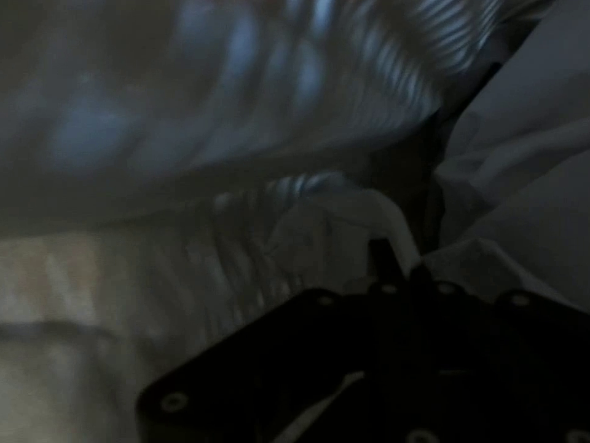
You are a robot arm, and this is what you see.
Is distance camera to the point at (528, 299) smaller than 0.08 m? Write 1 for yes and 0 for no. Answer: 0
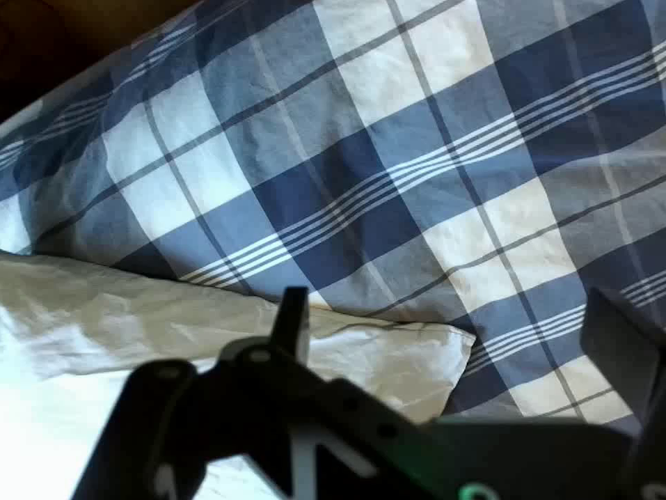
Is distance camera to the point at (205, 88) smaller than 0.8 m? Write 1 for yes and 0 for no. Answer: 1
